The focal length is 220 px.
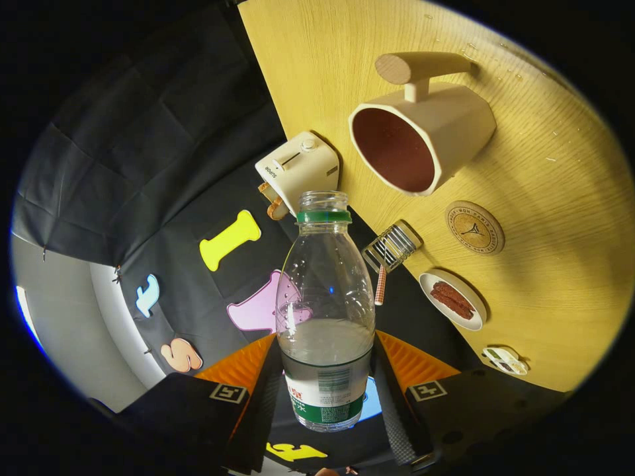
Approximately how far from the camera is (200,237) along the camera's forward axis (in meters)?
0.921

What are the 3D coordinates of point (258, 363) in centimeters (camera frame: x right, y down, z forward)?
(-3.3, 7.6, 9.4)

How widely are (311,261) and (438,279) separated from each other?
434mm

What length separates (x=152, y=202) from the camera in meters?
0.882

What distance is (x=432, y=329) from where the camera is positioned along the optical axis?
57.4 cm

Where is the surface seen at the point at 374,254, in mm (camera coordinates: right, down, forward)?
(119, 40, 439)

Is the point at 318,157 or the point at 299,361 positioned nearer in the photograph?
the point at 299,361

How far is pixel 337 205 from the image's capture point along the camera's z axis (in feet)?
0.369

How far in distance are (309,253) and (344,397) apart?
0.345 feet

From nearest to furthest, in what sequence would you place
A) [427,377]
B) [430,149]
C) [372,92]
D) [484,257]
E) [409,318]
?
[427,377]
[430,149]
[372,92]
[484,257]
[409,318]

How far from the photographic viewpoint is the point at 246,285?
774 millimetres

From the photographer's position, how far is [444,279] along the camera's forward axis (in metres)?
0.365

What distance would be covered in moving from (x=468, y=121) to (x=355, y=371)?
196 millimetres

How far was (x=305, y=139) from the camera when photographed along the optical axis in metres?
0.453

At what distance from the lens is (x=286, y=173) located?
1.432 ft

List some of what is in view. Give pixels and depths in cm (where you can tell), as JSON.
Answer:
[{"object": "cream toaster", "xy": [297, 170], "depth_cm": 43.8}, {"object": "wooden table", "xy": [562, 264]}, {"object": "cream cup", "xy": [423, 135], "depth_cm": 9.3}, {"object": "clear plastic bottle", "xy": [325, 311]}, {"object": "small wire rack", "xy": [392, 247]}, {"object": "round cork coaster", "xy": [475, 228], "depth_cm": 23.5}]

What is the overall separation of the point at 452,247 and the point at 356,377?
31.4 cm

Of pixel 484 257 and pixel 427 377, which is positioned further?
pixel 484 257
